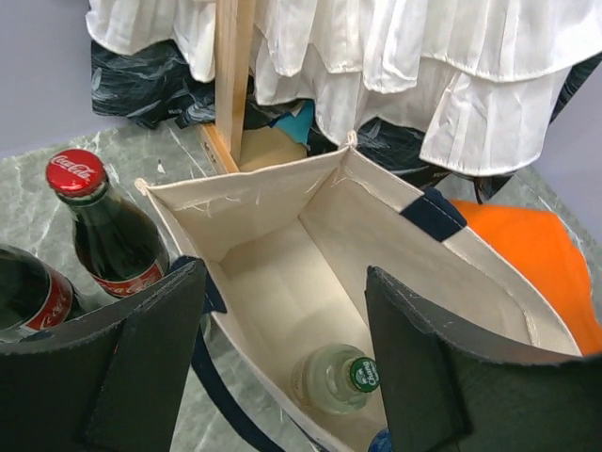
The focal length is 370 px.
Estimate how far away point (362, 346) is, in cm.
47.0
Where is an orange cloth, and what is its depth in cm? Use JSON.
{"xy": [531, 239], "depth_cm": 56.3}
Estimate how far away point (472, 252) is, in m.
0.285
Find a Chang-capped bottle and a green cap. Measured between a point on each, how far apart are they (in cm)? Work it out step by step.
Chang-capped bottle: pixel (335, 380), depth: about 31.4 cm
Green cap: pixel (362, 371), depth: about 29.4 cm
Offset in the image plane: about 2.5 cm
Depth offset = 31.4 - 29.4 = 2.0 cm
Straight-line distance = sqrt(offset in the image plane^2 + depth offset^2) = sqrt(2.5^2 + 2.0^2) = 3.2 cm
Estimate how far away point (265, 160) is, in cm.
54.9
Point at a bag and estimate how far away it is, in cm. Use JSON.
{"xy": [287, 235], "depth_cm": 50.7}
